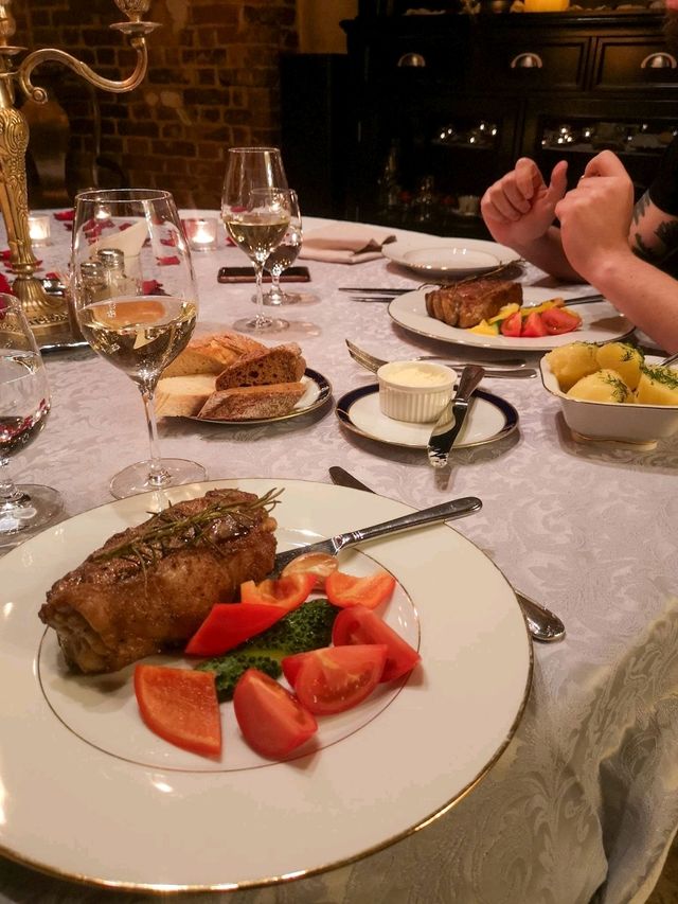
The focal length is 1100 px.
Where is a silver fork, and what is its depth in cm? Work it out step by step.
Location: (489, 371)
Edges: (350, 354), (536, 373)
Apparent size = √((536 - 350)² + (373 - 354)²) = 187 px
Actual size ≈ 17.4 cm
Depth = focal length × actual size / apparent size = 1100 × 17.4 / 187 = 102.4 cm
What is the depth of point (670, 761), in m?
0.692
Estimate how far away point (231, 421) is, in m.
0.886
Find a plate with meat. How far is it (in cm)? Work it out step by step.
Location: (486, 305)
Edges: (389, 307), (632, 326)
Apparent size = √((632 - 389)² + (326 - 307)²) = 244 px
Actual size ≈ 24.7 cm
Depth = focal length × actual size / apparent size = 1100 × 24.7 / 244 = 111.4 cm
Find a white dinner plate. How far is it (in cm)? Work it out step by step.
Location: (588, 331)
Edges: (391, 316), (632, 326)
Apparent size = √((632 - 391)² + (326 - 316)²) = 241 px
Actual size ≈ 24.3 cm
Depth = focal length × actual size / apparent size = 1100 × 24.3 / 241 = 110.9 cm
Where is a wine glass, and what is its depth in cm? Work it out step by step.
Location: (135, 305)
Edges: (122, 189), (158, 488)
Apparent size = √((158 - 122)² + (488 - 189)²) = 301 px
Actual size ≈ 22.0 cm
Depth = focal length × actual size / apparent size = 1100 × 22.0 / 301 = 80.4 cm
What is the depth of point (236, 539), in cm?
68.3
